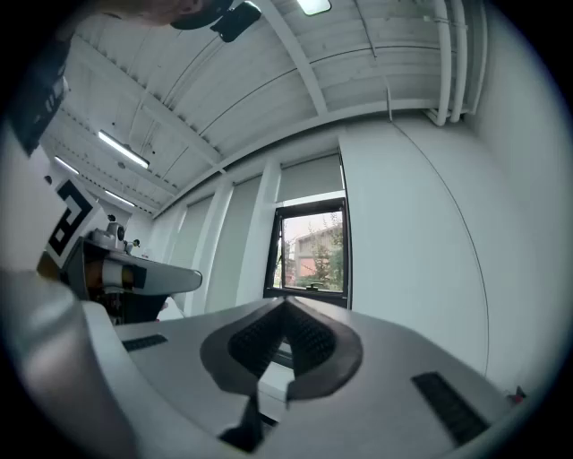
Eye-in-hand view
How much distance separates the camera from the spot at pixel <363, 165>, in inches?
It's roughly 35.8 in from the lens.

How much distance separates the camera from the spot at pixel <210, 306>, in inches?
It's roughly 54.4 in from the lens.

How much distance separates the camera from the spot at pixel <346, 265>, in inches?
It's roughly 37.8 in from the lens.

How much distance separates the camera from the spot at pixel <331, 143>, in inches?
It's roughly 51.1 in from the lens.

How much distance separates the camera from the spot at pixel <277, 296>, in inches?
It's roughly 44.5 in from the lens.

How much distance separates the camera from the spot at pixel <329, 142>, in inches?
It's roughly 50.6 in from the lens.

